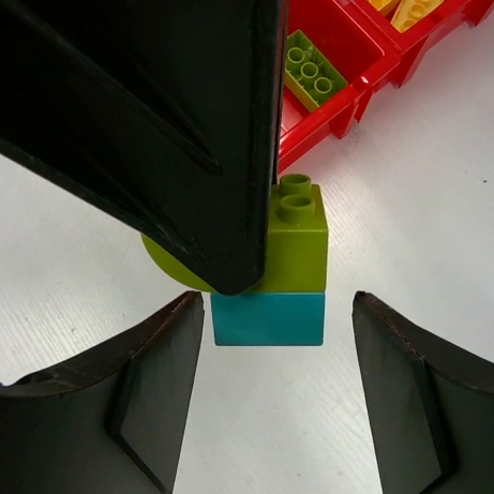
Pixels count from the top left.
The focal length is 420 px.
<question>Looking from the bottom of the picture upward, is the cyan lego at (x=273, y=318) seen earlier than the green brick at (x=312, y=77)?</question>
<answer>yes</answer>
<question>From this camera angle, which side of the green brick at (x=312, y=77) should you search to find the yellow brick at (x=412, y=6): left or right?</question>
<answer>right</answer>
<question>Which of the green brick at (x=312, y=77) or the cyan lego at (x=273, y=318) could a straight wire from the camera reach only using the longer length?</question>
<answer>the green brick</answer>
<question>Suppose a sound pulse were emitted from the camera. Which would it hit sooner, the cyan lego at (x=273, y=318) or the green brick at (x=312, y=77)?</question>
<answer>the cyan lego</answer>
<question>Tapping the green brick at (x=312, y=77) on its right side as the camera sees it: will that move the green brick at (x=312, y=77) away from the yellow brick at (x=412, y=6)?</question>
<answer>yes</answer>
